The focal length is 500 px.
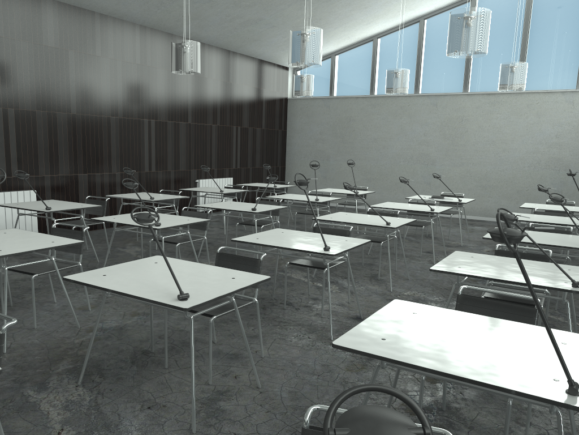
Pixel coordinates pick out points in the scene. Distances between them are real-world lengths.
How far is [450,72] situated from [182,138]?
5.69m

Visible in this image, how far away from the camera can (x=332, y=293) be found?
4803 millimetres

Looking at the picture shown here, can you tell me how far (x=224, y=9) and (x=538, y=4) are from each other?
600 cm

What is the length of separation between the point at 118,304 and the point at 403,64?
8770mm

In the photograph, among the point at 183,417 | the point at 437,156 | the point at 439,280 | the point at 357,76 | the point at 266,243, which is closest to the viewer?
the point at 183,417

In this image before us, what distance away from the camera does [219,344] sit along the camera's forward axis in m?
3.53

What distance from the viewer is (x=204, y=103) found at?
31.8 feet

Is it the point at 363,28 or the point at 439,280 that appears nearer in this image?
the point at 439,280

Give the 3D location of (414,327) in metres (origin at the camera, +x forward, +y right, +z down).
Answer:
(2.10, 0.52, 0.46)

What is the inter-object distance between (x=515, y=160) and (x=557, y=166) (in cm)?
73

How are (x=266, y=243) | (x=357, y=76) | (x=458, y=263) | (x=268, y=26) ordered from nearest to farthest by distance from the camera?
(x=458, y=263), (x=266, y=243), (x=268, y=26), (x=357, y=76)

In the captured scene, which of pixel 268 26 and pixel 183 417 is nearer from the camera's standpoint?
pixel 183 417

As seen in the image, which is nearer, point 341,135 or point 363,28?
point 363,28

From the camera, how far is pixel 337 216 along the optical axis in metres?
5.37

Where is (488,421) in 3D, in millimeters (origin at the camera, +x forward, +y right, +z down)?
(2640, 1046, 1070)

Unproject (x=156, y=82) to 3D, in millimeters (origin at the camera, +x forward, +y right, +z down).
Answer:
(8580, -2278, -2307)

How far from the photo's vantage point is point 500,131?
986 centimetres

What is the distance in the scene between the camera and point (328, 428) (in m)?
0.69

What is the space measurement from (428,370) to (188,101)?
8369 mm

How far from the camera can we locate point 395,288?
5059 mm

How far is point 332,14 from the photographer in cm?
953

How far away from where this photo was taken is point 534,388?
1592 mm

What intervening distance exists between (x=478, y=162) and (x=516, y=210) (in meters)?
1.21
